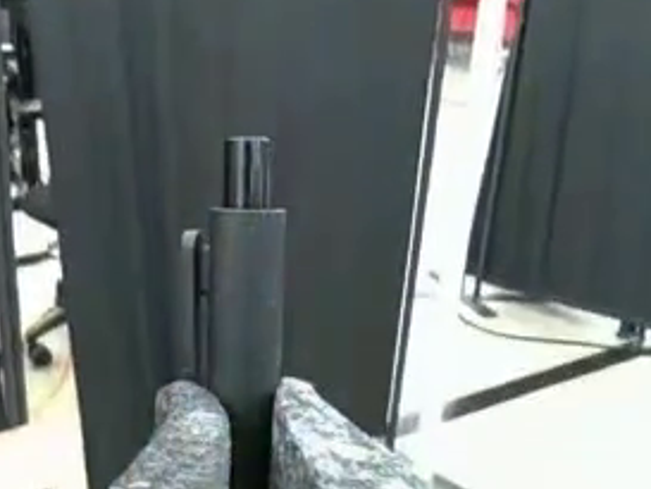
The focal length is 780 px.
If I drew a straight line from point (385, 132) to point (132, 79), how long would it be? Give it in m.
Roughly 0.52 metres in a straight line.
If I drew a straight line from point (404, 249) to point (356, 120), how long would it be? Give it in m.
Roughly 0.31 metres in a straight line.
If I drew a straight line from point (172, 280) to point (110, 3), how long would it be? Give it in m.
Roughly 0.49 metres in a straight line.
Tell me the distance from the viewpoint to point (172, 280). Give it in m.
It's about 1.38 metres away.
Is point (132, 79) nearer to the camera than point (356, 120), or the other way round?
Point (132, 79) is nearer.
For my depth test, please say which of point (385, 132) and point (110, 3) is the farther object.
I think point (385, 132).
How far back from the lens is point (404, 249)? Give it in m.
Maybe 1.65 metres.
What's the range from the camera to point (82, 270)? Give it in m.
The camera is 1.28 metres from point (82, 270).
